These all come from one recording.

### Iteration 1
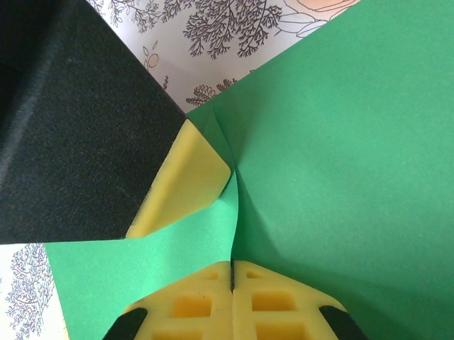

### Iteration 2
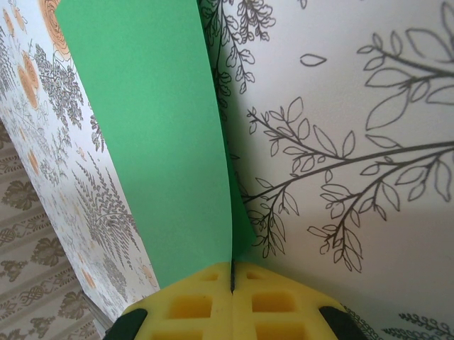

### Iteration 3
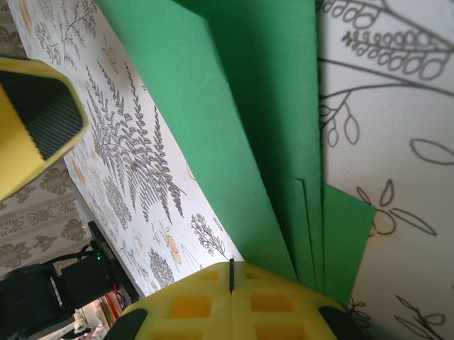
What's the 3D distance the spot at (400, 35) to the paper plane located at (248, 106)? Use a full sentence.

From the spot at (400, 35) to the paper plane located at (248, 106) it is 32 mm.

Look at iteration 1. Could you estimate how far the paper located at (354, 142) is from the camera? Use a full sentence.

The estimated depth of the paper located at (354, 142) from the camera is 84 mm.

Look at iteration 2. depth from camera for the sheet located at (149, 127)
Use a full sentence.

The range from the camera to the sheet located at (149, 127) is 105 mm.

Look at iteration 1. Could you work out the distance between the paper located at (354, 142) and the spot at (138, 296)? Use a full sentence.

The paper located at (354, 142) and the spot at (138, 296) are 106 mm apart.

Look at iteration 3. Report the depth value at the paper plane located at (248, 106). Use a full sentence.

The paper plane located at (248, 106) appears at a camera distance of 63 mm.

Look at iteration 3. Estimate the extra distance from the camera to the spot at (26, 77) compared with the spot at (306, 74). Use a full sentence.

Taking the spot at (306, 74) as the reference, the spot at (26, 77) is farther away by 30 mm.

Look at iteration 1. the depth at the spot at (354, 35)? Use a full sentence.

The spot at (354, 35) lies at roughly 89 mm from the camera.

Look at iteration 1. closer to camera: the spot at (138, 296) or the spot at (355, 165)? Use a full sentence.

Looking at the spot at (138, 296) and the spot at (355, 165), the camera sits closer to the spot at (355, 165).

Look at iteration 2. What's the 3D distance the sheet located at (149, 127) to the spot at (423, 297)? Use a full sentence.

The vector from the sheet located at (149, 127) to the spot at (423, 297) has a length of 96 mm.

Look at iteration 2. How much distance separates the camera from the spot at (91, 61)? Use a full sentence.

The camera sees the spot at (91, 61) at a depth of 122 mm.

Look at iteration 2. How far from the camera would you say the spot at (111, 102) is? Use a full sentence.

By my estimate, the spot at (111, 102) is 121 mm from the camera.

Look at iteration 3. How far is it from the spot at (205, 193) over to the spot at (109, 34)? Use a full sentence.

The spot at (205, 193) and the spot at (109, 34) are 88 mm apart.

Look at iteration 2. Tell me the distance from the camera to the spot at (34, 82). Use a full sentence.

The distance from the camera to the spot at (34, 82) is 231 mm.

